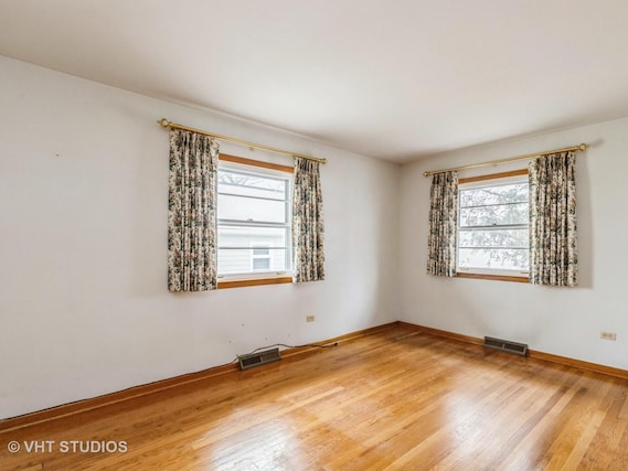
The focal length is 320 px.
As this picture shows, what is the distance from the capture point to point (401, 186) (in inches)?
208

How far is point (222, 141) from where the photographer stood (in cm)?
339

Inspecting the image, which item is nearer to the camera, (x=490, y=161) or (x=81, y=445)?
(x=81, y=445)

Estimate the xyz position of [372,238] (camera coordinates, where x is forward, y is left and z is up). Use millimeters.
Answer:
(4939, -917, -51)

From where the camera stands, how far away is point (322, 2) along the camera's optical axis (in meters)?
1.73

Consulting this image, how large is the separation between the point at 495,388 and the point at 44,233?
13.3 feet

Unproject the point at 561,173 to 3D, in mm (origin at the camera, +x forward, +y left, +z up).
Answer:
(3523, -2801, 700)

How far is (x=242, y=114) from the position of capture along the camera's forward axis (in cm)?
334

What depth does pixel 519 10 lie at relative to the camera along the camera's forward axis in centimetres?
173

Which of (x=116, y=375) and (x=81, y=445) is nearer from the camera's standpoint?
(x=81, y=445)

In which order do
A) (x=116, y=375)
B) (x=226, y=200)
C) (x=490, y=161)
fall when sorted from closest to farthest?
(x=116, y=375) < (x=226, y=200) < (x=490, y=161)

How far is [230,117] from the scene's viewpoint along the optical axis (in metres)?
3.42

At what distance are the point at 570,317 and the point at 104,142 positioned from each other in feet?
16.5

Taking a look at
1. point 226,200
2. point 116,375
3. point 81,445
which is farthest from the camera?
point 226,200

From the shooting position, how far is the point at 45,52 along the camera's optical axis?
90.9 inches

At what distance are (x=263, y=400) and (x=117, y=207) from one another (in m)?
2.08

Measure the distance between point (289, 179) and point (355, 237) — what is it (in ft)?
4.57

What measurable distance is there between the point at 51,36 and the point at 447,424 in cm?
383

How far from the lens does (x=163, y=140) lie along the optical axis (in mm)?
3049

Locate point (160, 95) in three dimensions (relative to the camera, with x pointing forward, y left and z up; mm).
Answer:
(2946, 1392, 1276)

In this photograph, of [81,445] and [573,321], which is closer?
[81,445]

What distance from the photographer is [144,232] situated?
293 cm

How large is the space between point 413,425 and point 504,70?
8.98ft
